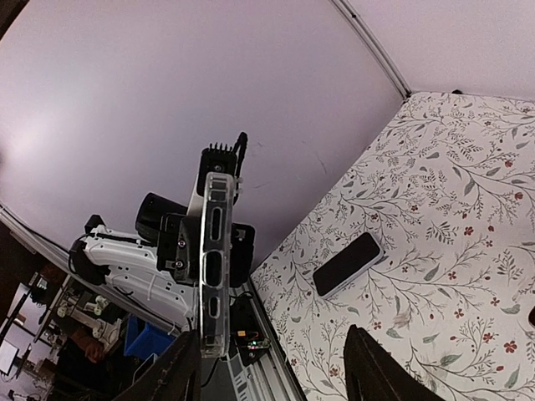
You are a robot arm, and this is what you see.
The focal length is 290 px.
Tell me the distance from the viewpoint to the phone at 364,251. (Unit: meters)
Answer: 0.50 meters
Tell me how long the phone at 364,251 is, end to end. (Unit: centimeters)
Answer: 15 centimeters
